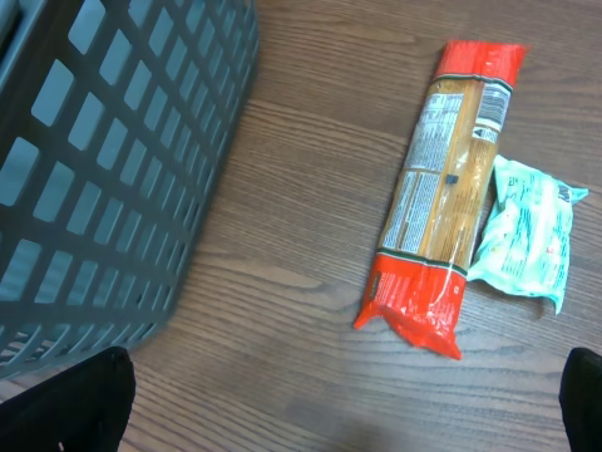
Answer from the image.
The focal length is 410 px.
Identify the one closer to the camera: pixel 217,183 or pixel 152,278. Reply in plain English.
That would be pixel 152,278.
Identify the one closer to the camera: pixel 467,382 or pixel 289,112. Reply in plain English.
That would be pixel 467,382.
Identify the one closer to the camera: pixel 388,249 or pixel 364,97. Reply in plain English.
That would be pixel 388,249.
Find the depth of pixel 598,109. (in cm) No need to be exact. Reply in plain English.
The camera is 37 centimeters from pixel 598,109.
